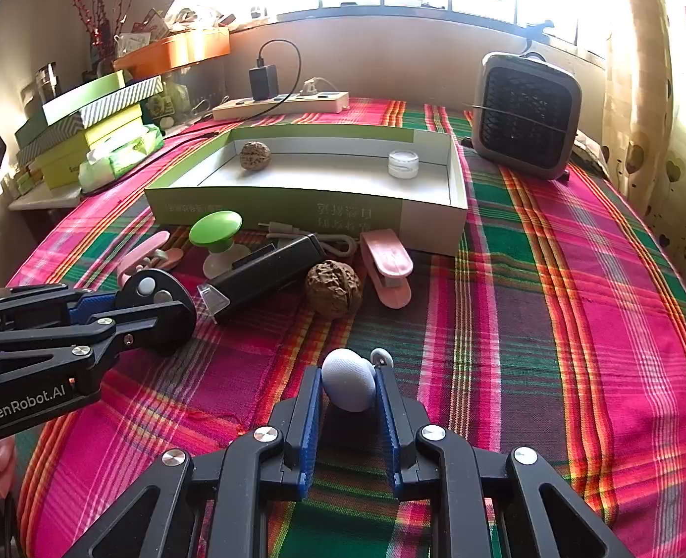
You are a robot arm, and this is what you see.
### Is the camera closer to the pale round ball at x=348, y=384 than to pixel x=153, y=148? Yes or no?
Yes

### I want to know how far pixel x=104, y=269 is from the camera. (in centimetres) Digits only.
19.5

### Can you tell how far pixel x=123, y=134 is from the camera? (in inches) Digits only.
13.6

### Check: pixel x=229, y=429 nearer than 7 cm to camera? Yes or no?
No

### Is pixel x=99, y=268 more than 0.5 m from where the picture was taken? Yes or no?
No

